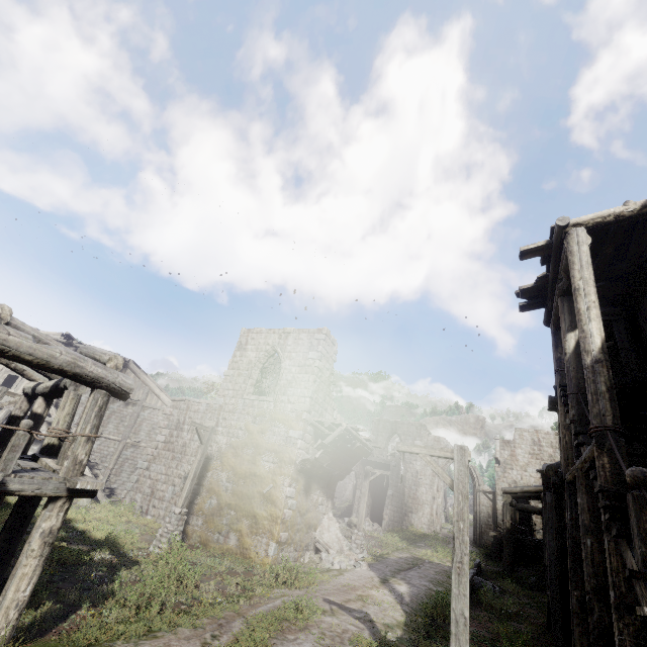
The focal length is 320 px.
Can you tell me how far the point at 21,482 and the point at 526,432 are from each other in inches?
1490

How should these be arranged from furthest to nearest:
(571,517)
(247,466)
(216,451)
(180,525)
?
1. (216,451)
2. (247,466)
3. (180,525)
4. (571,517)

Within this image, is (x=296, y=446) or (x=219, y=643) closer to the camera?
(x=219, y=643)

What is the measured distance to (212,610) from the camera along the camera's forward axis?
8148mm

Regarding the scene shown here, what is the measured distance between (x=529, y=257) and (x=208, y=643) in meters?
12.3

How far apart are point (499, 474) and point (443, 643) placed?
26274 mm

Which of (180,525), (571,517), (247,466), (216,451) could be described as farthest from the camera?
(216,451)

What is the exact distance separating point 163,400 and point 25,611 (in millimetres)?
20656

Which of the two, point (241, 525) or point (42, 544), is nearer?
point (42, 544)

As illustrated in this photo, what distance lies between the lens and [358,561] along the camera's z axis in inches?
629

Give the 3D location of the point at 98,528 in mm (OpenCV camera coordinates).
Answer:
(-10191, 9275, 14656)

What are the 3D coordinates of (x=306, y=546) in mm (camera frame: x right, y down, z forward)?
(-823, 10998, 15961)

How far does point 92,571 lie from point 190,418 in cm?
1057

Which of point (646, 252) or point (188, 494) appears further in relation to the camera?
point (188, 494)

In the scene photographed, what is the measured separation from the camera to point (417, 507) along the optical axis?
3275 cm

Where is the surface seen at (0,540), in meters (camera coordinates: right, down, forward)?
(-7.20, 4.84, 7.21)

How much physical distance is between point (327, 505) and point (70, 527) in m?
12.4

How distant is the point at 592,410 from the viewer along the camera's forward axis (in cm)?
600

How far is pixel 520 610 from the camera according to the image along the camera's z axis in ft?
47.4

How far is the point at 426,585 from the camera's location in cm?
1466

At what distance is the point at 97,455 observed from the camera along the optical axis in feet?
78.6

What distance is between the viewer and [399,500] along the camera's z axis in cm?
3212

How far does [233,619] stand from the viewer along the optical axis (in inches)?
316
